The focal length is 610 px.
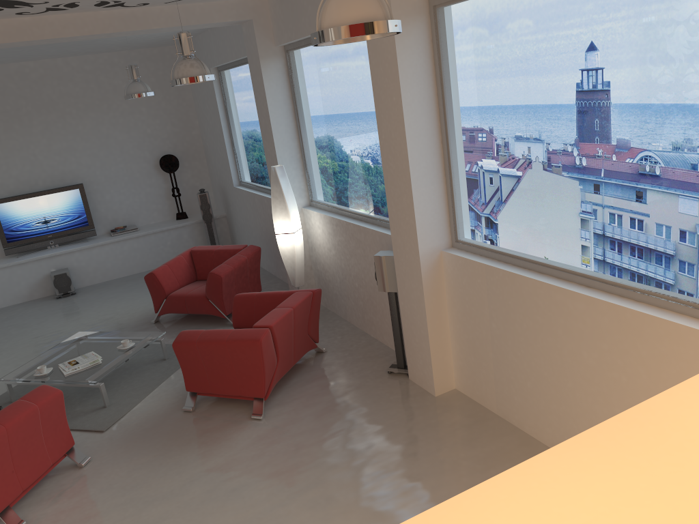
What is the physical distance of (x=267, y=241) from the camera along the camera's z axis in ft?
28.5

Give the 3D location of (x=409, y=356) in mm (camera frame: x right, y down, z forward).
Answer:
(510, 808, 5171)

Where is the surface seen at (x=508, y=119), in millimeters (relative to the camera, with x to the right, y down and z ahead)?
(1004, -900, 3829)

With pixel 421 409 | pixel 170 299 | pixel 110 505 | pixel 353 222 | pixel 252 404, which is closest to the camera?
pixel 110 505

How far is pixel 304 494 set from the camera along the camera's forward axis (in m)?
3.99

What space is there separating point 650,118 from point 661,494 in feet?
7.60

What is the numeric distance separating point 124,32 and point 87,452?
13.0 ft

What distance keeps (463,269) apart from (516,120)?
1.19 m

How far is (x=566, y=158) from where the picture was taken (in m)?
3.48

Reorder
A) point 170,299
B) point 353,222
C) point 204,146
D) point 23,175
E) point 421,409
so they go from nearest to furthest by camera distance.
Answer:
point 421,409 → point 353,222 → point 170,299 → point 23,175 → point 204,146

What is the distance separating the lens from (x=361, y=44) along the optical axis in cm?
520

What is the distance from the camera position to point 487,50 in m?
3.84

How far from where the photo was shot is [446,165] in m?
4.49

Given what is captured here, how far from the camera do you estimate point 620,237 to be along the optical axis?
10.8 ft

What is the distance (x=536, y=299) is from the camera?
3831 millimetres

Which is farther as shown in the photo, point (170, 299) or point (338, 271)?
point (170, 299)

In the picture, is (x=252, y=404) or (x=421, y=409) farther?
(x=252, y=404)

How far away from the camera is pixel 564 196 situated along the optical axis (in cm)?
357

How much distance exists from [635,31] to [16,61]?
9048 millimetres

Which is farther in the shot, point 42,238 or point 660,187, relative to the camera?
point 42,238

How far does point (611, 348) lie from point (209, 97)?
25.5 ft

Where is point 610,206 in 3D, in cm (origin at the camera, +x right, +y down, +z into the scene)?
(142, -30, 329)

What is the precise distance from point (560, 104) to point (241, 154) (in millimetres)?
6468
